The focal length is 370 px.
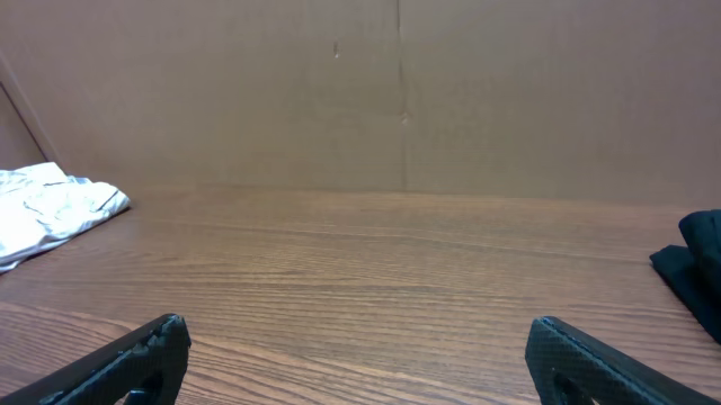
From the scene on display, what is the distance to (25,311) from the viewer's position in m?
0.421

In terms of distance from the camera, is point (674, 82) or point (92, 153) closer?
point (674, 82)

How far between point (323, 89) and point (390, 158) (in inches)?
6.24

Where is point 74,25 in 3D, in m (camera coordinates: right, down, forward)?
(-0.524, -0.327, 0.671)

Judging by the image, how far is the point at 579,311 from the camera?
352mm

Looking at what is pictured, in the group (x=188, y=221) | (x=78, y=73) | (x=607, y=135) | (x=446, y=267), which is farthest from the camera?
(x=78, y=73)

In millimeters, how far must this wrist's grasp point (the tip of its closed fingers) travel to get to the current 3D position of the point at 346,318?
289

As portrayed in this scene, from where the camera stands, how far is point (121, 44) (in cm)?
66.4

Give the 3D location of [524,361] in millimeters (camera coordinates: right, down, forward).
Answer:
(141, 136, 306)

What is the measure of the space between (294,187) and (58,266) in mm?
377

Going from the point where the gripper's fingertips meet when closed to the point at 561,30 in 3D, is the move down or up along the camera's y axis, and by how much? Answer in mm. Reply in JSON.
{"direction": "up", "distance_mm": 258}

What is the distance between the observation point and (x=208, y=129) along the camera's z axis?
0.698 meters

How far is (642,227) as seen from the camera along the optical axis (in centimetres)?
48.0

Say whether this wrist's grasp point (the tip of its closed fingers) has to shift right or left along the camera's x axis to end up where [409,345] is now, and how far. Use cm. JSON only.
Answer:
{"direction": "right", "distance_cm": 4.8}

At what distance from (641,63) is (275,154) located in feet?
1.868

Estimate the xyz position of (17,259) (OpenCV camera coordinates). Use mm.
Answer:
(-485, 83, 517)

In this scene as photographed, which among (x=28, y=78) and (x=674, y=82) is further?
(x=28, y=78)

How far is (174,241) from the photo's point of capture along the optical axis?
0.547 metres

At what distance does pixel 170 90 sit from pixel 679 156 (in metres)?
0.829

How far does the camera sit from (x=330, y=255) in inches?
18.93

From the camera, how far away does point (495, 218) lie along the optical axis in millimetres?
534

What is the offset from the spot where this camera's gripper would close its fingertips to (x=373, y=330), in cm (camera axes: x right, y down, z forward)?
(1.6, 9.0, 25.8)

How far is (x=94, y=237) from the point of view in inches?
22.83

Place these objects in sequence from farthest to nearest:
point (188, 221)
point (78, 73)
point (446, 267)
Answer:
point (78, 73) > point (188, 221) > point (446, 267)

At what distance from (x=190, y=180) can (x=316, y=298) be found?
499 mm

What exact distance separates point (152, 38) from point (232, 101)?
0.176 meters

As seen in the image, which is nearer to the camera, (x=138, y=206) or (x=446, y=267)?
(x=446, y=267)
